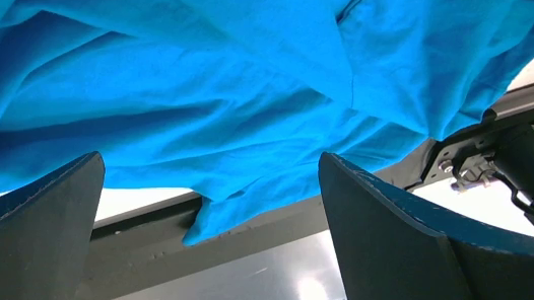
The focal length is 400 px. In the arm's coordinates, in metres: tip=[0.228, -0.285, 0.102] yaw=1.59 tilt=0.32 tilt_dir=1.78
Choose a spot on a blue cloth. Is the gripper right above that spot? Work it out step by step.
Blue cloth: at (187, 31)
Going straight down, the gripper lands at: (165, 47)
Gap right in the image ≈ 0.011 m
Gap up in the image ≈ 0.007 m
Image right, in the arm's axes = (cos(yaw), sin(yaw)) = (cos(1.59), sin(1.59)) = (-0.019, 1.000)
Image up, in the arm's axes = (-sin(yaw), cos(yaw)) = (-1.000, -0.019)
Move = gap right * image right + gap up * image up = 0.011 * (-0.019, 1.000) + 0.007 * (-1.000, -0.019) = (-0.007, 0.011) m
New position = tip + move = (0.228, -0.285) + (-0.007, 0.011) = (0.221, -0.274) m
Distance to move = sqrt((-0.007)^2 + 0.011^2) = 0.013 m
Lined up (within 0.02 m)? 0.013 < 0.02, so yes
